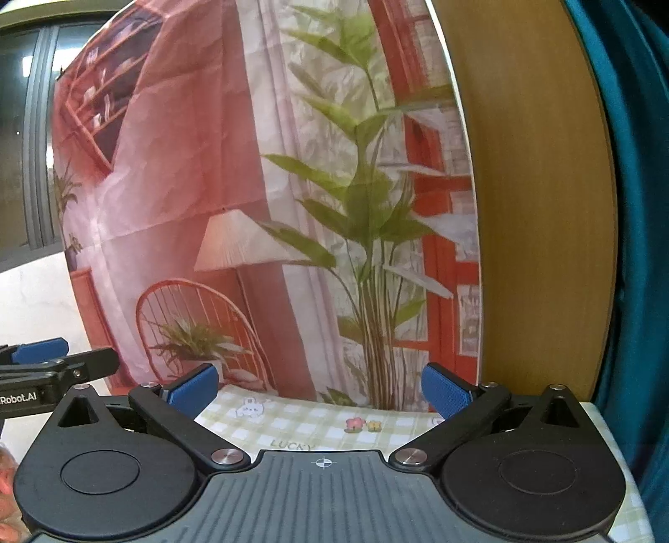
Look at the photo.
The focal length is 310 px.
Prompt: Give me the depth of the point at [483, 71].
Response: around 43.3 cm

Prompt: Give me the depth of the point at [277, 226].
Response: around 61.3 cm

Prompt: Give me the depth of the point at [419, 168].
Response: around 50.4 cm

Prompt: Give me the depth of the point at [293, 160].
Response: around 55.9 cm

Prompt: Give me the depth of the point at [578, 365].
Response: around 49.6 cm

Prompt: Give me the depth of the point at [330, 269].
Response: around 62.0 cm

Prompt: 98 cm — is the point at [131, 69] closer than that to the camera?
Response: yes

